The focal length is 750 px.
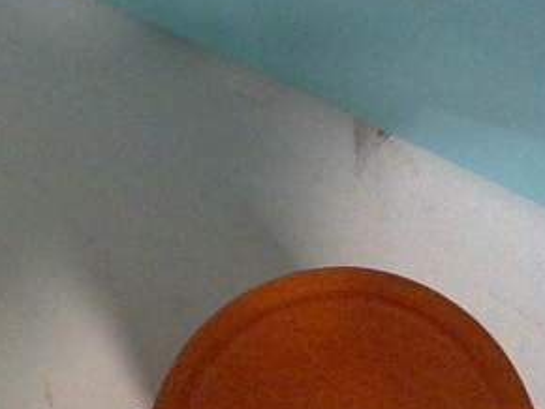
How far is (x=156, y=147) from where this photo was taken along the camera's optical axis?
17.6cm

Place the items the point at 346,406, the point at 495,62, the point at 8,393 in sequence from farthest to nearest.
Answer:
the point at 8,393 → the point at 495,62 → the point at 346,406

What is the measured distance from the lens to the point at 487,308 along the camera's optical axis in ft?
0.557

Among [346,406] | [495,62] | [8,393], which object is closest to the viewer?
[346,406]

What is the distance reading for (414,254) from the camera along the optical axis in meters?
0.172

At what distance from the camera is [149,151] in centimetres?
17.5

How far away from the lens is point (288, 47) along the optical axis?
158 mm

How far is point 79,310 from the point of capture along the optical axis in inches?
6.49

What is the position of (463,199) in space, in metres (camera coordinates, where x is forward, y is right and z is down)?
(0.176, 0.044, -0.001)

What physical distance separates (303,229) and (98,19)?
0.235ft

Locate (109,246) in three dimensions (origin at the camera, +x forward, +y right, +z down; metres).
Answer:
(0.169, -0.037, 0.010)

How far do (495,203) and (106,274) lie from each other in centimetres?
9.1

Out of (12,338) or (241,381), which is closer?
(241,381)

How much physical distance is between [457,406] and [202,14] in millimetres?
107

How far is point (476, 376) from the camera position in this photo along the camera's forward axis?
83 millimetres

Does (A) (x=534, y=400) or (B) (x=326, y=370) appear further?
(A) (x=534, y=400)

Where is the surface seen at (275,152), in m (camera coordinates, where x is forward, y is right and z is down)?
(0.177, 0.000, -0.012)

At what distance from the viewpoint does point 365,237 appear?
0.173 metres

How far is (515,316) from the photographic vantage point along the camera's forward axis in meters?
0.170

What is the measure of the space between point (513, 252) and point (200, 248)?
0.072 metres

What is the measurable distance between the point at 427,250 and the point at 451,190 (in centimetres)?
1.6
